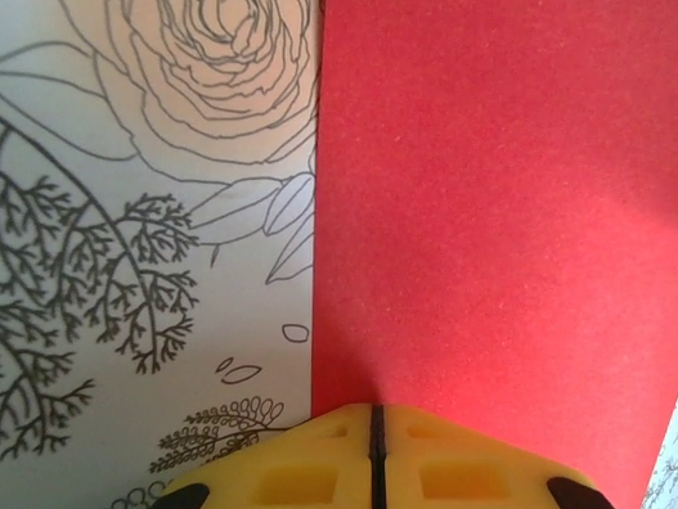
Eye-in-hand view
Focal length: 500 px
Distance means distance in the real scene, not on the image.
Now find how far the point at (x=376, y=43) is from the point at (x=183, y=363).
=> 0.053 m
Now find how far the point at (x=263, y=82) is from the point at (x=342, y=53).
=> 0.013 m
Now find how far the point at (x=385, y=458) is from the point at (x=539, y=91).
=> 0.067 m
Camera-to-point at (x=183, y=363) range?
=> 0.070 m
What's the distance to the point at (x=385, y=458) from the camera position?
=> 0.070 m
I'd like the distance from the camera to the point at (x=376, y=43).
=> 0.073 m
The point at (x=539, y=91) is how far from the camera?
=> 0.087 m
